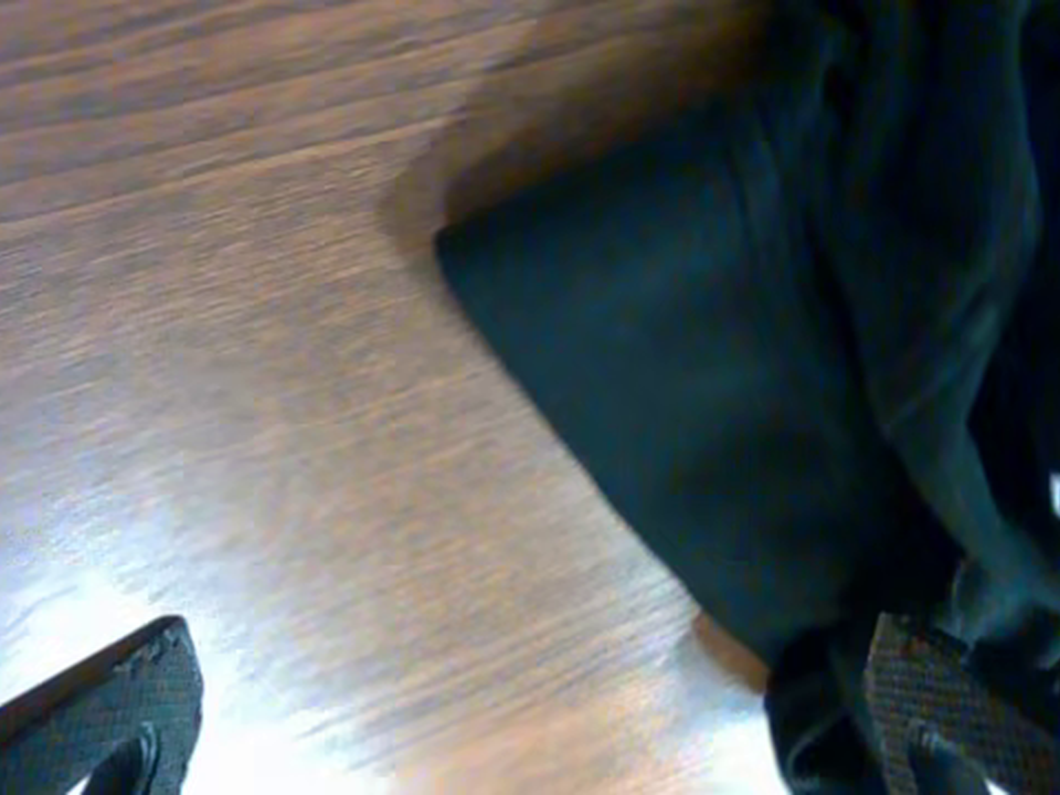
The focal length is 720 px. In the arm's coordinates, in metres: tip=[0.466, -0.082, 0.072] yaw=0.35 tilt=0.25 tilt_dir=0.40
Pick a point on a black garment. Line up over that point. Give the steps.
Black garment: at (804, 308)
Spot straight below the gripper: (450, 398)
Gap right in the picture ≈ 0.078 m
Gap up in the picture ≈ 0.022 m
Picture right, in the arm's axes = (cos(yaw), sin(yaw)) = (cos(0.35), sin(0.35)) = (0.939, 0.343)
Picture up, in the arm's axes = (-sin(yaw), cos(yaw)) = (-0.343, 0.939)
Move = gap right × picture right + gap up × picture up = 0.078 × (0.939, 0.343) + 0.022 × (-0.343, 0.939) = (0.066, 0.047) m
Target = tip + move = (0.466, -0.082) + (0.066, 0.047) = (0.532, -0.035) m
Length of the move = √(0.066² + 0.047²) = 0.081 m
Already lined up (within 0.02 m)? 0.081 ≥ 0.02, so no
